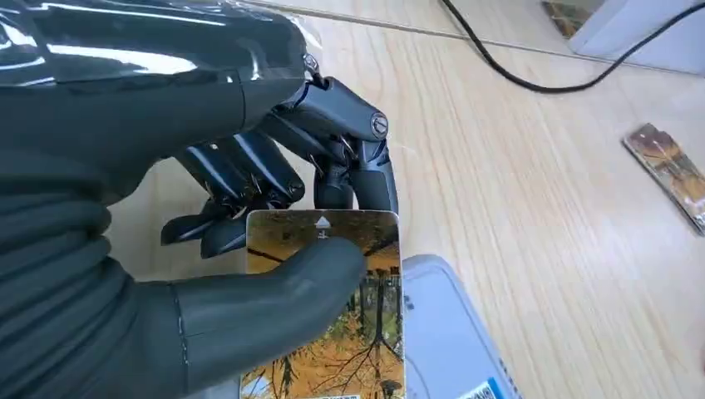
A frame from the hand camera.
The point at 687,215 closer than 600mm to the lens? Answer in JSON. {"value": true}
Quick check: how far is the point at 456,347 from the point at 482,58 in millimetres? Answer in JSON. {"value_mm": 242}
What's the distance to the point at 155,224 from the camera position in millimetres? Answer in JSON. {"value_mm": 155}
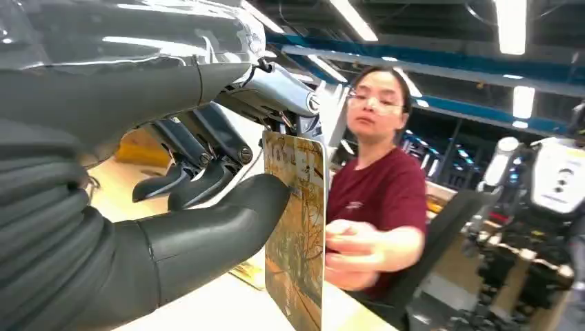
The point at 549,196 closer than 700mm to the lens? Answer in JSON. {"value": false}
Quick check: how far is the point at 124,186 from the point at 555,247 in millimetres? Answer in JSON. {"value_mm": 1930}
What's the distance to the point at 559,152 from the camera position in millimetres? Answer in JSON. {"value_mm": 1377}
